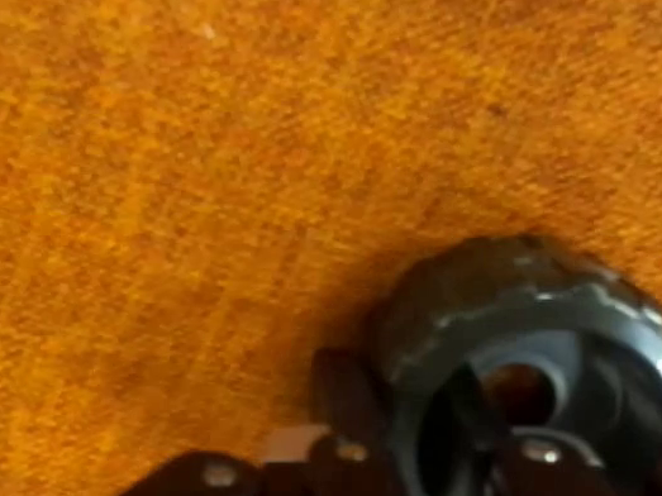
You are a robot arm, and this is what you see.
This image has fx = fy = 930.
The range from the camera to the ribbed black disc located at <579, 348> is 159mm.
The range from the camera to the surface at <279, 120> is 163mm.
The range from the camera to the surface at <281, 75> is 162mm.
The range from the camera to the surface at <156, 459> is 174mm.
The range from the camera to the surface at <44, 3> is 154mm.
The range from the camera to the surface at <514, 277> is 154mm.
